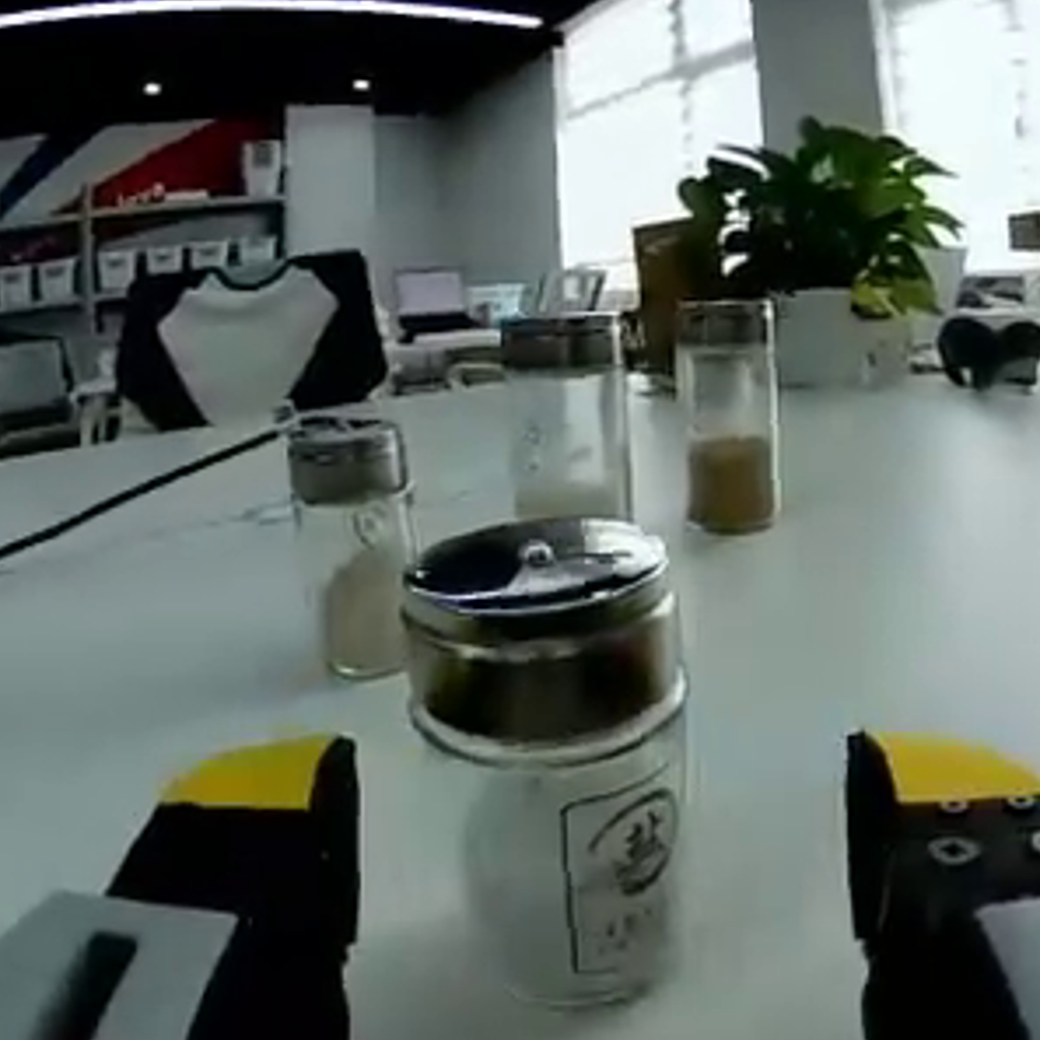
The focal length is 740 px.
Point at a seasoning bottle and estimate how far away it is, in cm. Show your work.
Location: (730, 369)
Edge pixels: (688, 418), (775, 418)
Span in the image = 775 − 688 = 87 px
Physical span ≈ 4.8 cm
Distance = focal length × physical span ÷ span in the image = 740 × 4.8 ÷ 87 = 40.8 cm
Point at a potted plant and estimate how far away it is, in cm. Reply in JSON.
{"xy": [821, 229], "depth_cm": 92.5}
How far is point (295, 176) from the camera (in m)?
4.658
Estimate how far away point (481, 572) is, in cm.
11.1
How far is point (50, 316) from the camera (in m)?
3.727
